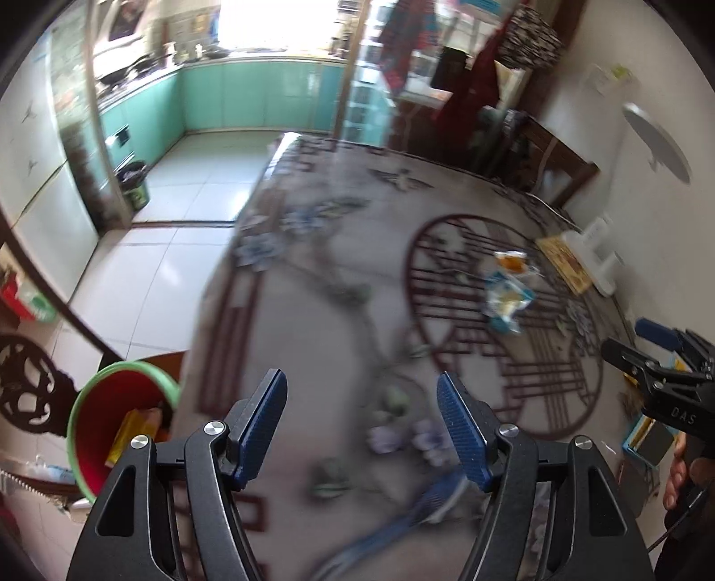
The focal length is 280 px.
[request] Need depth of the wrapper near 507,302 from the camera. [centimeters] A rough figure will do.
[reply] 36 centimeters
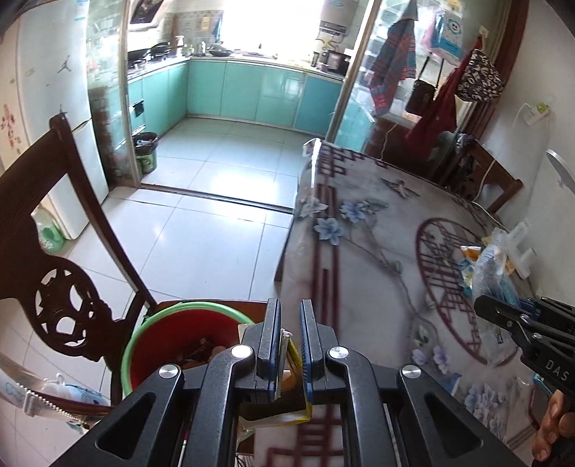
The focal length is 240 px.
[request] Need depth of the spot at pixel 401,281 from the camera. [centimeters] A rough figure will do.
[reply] 38 centimeters
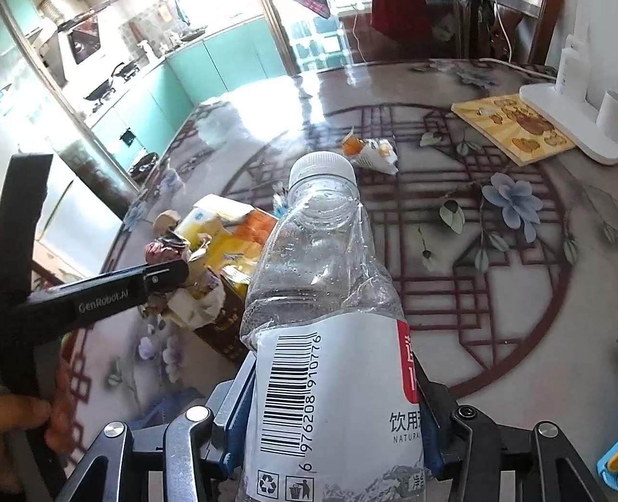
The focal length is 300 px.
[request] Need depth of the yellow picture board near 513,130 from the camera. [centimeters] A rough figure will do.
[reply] 31 centimeters
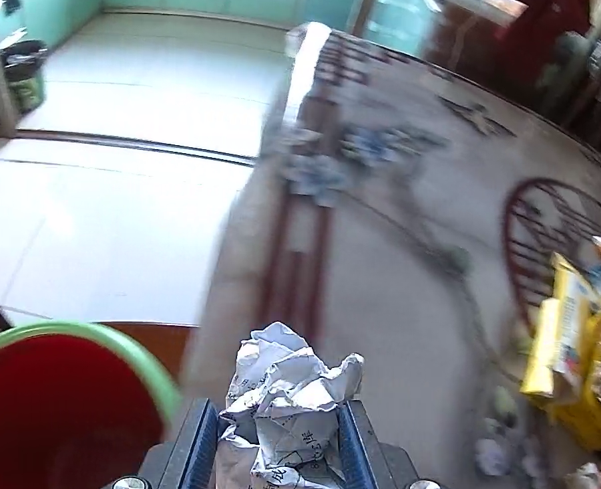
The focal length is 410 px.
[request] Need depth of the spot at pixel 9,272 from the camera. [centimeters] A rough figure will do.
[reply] 101 centimeters
